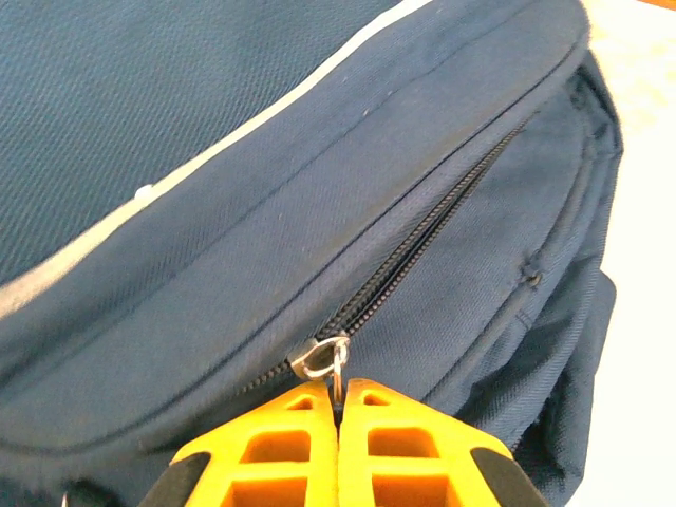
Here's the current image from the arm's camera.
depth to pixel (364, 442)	66mm.
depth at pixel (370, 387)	87mm.
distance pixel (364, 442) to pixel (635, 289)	235mm.
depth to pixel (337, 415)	77mm.
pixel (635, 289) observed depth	232mm.
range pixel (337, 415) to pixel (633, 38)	394mm.
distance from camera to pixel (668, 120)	289mm.
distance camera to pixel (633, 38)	322mm.
